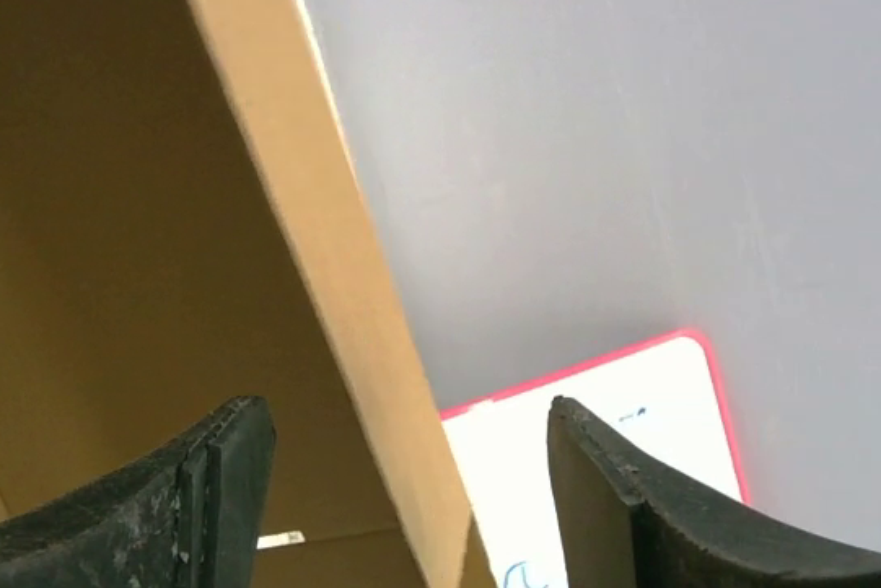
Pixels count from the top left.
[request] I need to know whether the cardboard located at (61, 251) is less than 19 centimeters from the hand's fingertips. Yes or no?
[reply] Yes.
